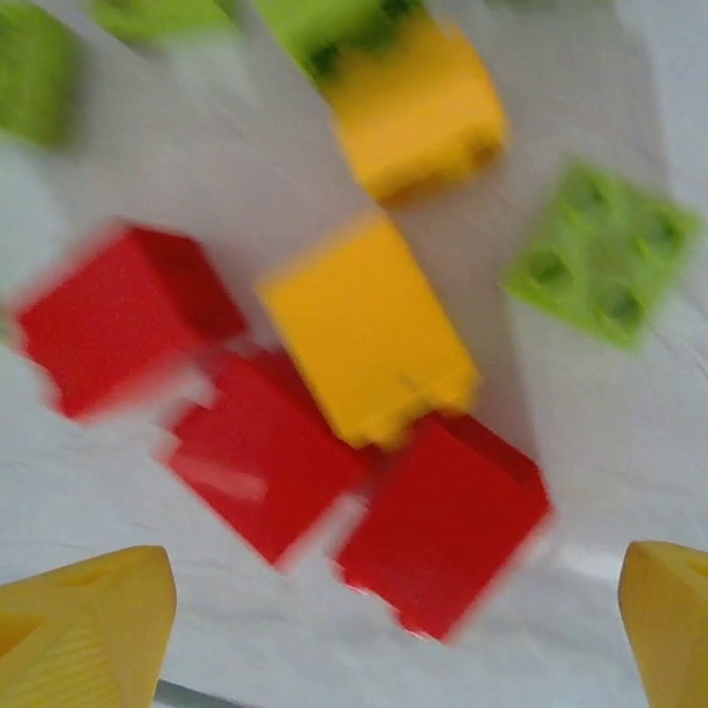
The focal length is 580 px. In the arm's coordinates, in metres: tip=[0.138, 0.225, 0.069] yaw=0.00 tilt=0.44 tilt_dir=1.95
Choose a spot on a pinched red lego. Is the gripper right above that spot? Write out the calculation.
Pinched red lego: pixel (260, 453)
Going straight down, the gripper lands at: (418, 514)
Offset right in the picture ~ -0.034 m
Offset up in the picture ~ 0.013 m
Picture right, in the arm's axes = (cos(yaw), sin(yaw)) = (cos(0.00), sin(0.00)) = (1.000, 0.000)
Picture up, in the arm's axes = (-sin(yaw), cos(yaw)) = (0.000, 1.000)
Move = offset right * picture right + offset up * picture up = -0.034 * (1.000, 0.000) + 0.013 * (0.000, 1.000) = (-0.034, 0.013) m
Goal = tip + move = (0.138, 0.225) + (-0.034, 0.013) = (0.104, 0.238) m
Distance to move = sqrt((-0.034)**2 + 0.013**2) = 0.036 m
Lined up (within 0.02 m)? 0.036 >= 0.02, so no
